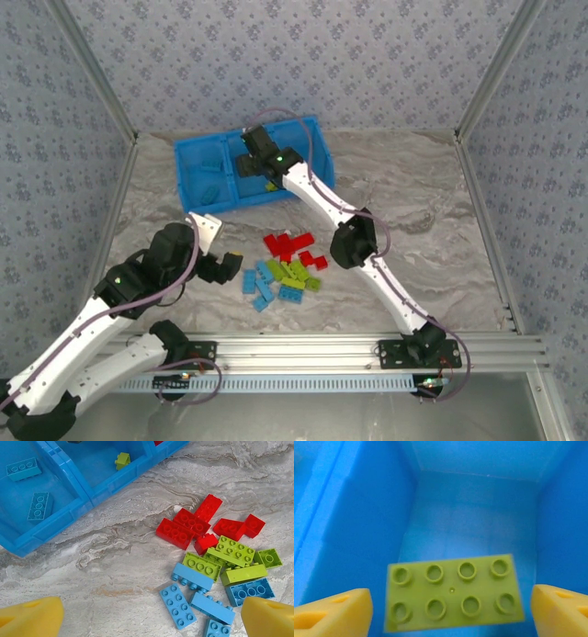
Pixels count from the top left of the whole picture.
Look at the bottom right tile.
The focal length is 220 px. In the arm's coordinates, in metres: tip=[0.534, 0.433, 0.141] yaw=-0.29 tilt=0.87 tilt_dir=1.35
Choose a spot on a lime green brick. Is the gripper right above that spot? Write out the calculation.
Lime green brick: pixel (451, 592)
Where the gripper would land: (451, 597)
Gap right in the picture ≈ 0.000 m
Gap up in the picture ≈ 0.002 m
Picture right, in the arm's axes = (cos(yaw), sin(yaw)) = (cos(-0.29), sin(-0.29)) = (0.958, -0.286)
Picture up, in the arm's axes = (-sin(yaw), cos(yaw)) = (0.286, 0.958)
Move = gap right × picture right + gap up × picture up = 0.000 × (0.958, -0.286) + 0.002 × (0.286, 0.958) = (0.001, 0.002) m
Target = tip + move = (0.534, 0.433) + (0.001, 0.002) = (0.535, 0.435) m
Distance to move = √(0.001² + 0.002²) = 0.002 m
Lined up (within 0.02 m)? 0.002 < 0.02, so yes
